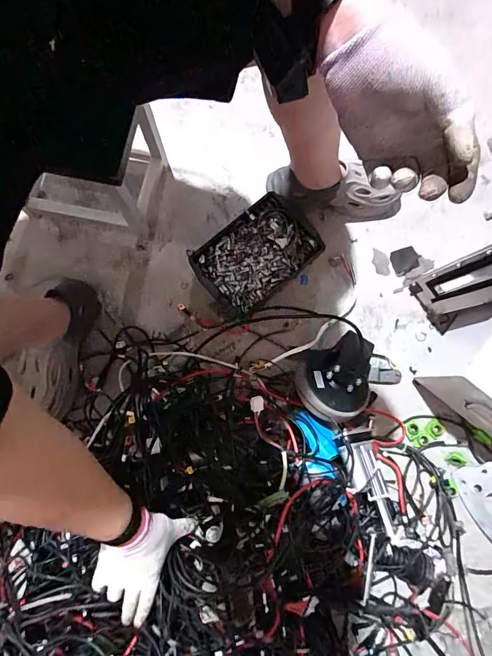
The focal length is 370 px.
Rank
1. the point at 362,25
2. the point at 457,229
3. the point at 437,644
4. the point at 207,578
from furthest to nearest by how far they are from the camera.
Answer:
the point at 457,229, the point at 437,644, the point at 207,578, the point at 362,25

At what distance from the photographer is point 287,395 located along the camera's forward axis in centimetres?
73.7

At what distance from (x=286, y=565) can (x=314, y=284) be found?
1.759ft

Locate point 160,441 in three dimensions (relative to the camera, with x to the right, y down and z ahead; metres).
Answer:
(-0.145, 0.191, 0.626)

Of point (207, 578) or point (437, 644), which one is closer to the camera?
point (207, 578)

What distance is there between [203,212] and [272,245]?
0.198m

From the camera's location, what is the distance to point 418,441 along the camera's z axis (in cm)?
75.8

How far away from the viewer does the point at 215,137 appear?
2.884 feet

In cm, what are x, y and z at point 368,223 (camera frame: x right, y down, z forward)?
(27.7, -23.7, 84.2)

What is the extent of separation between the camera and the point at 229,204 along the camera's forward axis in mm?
852

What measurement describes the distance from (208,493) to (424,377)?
0.487 metres

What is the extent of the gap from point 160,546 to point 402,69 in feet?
1.959

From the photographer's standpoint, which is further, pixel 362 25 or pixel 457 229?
pixel 457 229

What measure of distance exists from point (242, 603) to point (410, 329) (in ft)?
1.990

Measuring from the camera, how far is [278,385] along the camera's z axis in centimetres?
74.4

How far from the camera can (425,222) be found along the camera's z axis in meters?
0.861

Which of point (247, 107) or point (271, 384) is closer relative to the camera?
point (271, 384)

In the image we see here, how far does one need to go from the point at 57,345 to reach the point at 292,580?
1.937 ft

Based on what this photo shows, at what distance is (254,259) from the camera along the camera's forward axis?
0.759 meters

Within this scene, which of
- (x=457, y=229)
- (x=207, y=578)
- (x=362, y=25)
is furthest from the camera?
(x=457, y=229)

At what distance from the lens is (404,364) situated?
78.4 cm

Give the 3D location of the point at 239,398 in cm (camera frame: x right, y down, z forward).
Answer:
(-1.3, 14.0, 73.8)

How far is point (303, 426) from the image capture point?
2.295ft
